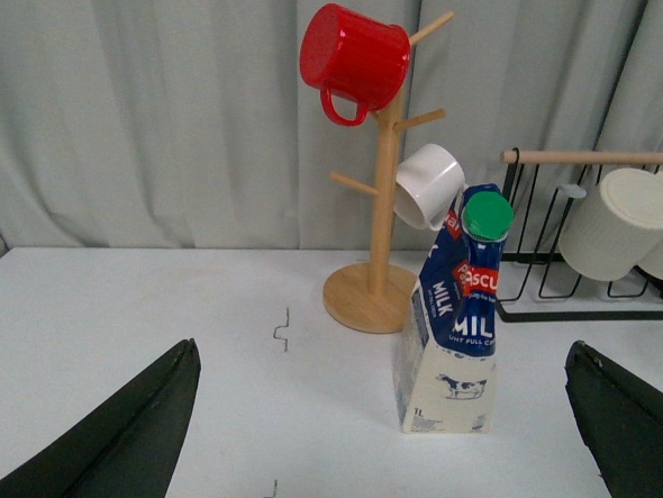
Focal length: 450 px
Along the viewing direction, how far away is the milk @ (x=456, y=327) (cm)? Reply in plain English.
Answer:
From the viewpoint of this photo, the milk @ (x=456, y=327) is 30.3 centimeters away.
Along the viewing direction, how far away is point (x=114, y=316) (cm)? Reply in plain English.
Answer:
From the viewpoint of this photo, point (x=114, y=316) is 51.0 centimeters away.
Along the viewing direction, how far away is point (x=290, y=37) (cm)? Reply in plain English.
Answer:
From the viewpoint of this photo, point (x=290, y=37) is 46.8 centimeters away.
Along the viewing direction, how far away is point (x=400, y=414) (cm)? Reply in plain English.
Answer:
From the viewpoint of this photo, point (x=400, y=414) is 39.4 centimeters away.
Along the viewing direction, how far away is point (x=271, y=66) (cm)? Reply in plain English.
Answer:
From the viewpoint of this photo, point (x=271, y=66) is 48.1 centimeters away.
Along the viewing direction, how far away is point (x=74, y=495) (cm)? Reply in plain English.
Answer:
From the viewpoint of this photo, point (x=74, y=495) is 6.0 centimeters away.
